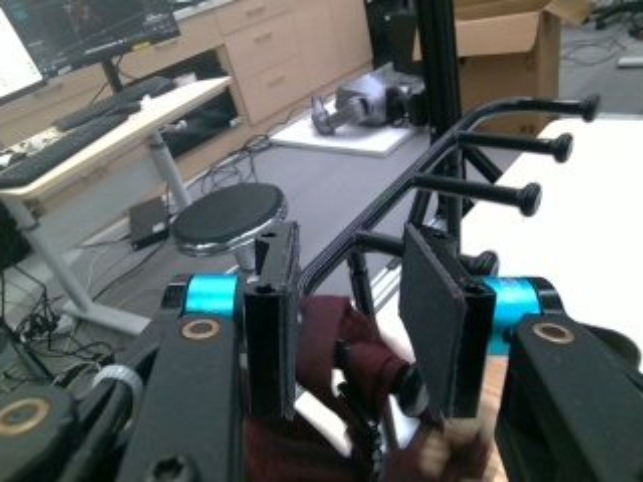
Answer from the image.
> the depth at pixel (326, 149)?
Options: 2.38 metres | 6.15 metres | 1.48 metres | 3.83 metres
2.38 metres
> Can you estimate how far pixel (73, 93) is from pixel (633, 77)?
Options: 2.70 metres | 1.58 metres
2.70 metres
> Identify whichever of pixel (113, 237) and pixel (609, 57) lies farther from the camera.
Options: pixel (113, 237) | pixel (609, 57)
pixel (609, 57)
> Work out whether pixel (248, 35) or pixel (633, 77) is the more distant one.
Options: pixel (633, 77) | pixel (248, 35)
pixel (248, 35)
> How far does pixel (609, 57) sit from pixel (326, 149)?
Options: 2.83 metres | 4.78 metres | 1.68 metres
1.68 metres
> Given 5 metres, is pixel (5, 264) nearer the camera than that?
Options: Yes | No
Yes
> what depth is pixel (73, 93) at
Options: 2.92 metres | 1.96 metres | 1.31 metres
1.96 metres
